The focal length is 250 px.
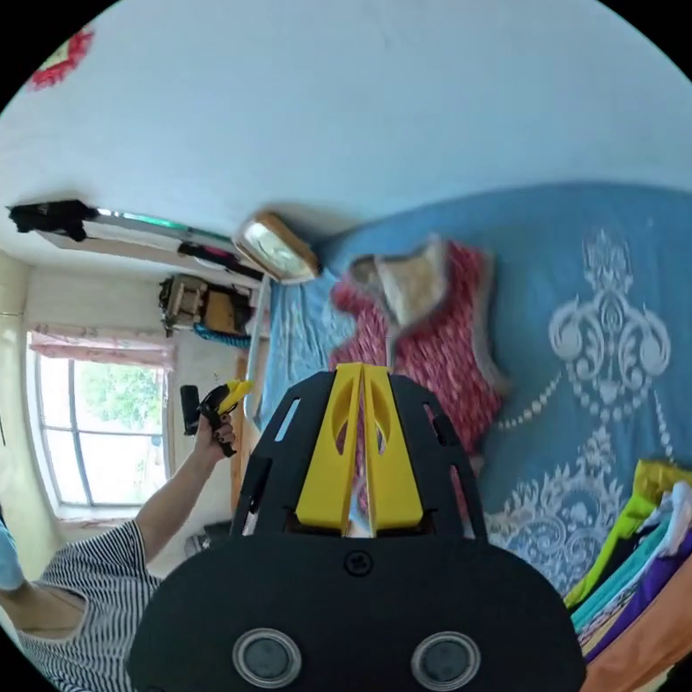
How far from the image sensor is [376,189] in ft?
2.013

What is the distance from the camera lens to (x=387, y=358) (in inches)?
22.92

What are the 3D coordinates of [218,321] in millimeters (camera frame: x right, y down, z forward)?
(-1299, -267, 2344)

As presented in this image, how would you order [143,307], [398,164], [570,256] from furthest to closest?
[143,307] → [398,164] → [570,256]

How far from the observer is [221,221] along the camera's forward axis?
0.957 metres

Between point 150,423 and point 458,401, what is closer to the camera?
point 458,401

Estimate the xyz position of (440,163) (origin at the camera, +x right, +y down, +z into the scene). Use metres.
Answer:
(0.202, -0.414, 0.445)

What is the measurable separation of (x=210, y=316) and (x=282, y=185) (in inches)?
78.97

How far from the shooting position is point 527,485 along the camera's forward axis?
0.324 meters

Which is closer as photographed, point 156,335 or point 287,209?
point 287,209

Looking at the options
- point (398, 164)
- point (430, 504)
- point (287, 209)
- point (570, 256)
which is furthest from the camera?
point (287, 209)

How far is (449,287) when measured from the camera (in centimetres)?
46.2

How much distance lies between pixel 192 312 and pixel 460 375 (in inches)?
96.11

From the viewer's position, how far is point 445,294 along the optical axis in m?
0.467

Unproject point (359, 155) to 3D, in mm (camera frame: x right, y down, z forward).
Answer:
(25, -451, 488)

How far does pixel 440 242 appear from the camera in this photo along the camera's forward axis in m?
0.481

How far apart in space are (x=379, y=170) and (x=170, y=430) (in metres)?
3.643

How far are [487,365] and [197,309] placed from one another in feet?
8.178

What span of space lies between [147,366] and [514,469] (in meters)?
3.628

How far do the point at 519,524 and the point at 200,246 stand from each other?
1.662m

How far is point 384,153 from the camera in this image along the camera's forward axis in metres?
0.466

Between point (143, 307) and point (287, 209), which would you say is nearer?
point (287, 209)

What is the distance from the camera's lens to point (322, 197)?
70.5cm
